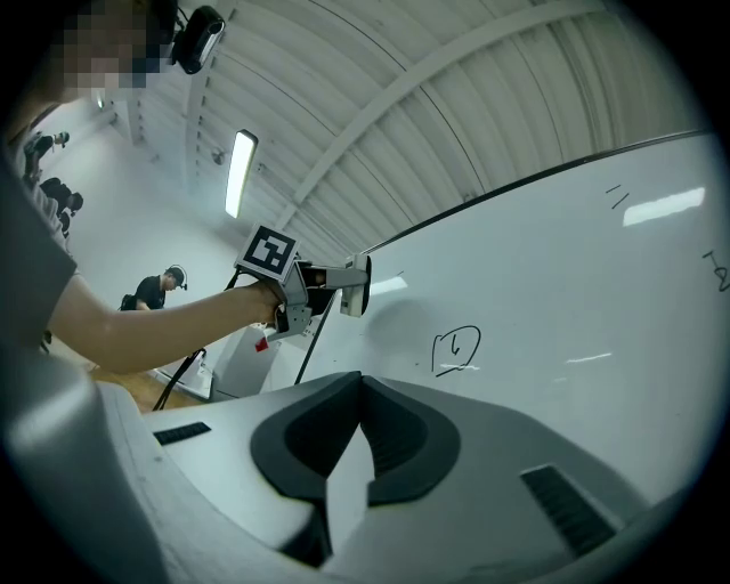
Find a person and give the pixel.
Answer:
[154,290]

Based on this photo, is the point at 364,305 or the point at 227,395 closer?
the point at 364,305

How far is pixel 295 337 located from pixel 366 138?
255.0cm

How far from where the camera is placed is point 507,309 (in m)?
0.160

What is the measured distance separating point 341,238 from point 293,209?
69.6cm

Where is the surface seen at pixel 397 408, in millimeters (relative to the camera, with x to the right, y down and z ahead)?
(18, 63, 80)

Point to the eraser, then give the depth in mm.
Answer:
(354, 285), 270 mm

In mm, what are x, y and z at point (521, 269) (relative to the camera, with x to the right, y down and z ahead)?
(194, -25, 166)

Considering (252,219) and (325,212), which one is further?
(252,219)

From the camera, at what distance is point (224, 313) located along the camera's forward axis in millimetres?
182

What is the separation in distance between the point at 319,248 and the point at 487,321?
8.268ft

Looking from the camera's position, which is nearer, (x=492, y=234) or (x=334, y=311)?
(x=492, y=234)

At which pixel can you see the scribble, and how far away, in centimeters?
(456, 349), 18.1 centimeters

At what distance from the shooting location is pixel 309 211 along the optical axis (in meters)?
1.912

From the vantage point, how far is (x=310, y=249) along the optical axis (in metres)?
2.561

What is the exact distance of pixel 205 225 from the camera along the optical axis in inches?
81.72

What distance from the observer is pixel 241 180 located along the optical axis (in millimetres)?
1292

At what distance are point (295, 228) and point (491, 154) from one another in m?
2.320

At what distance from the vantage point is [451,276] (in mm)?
246

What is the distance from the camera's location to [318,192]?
5.479ft
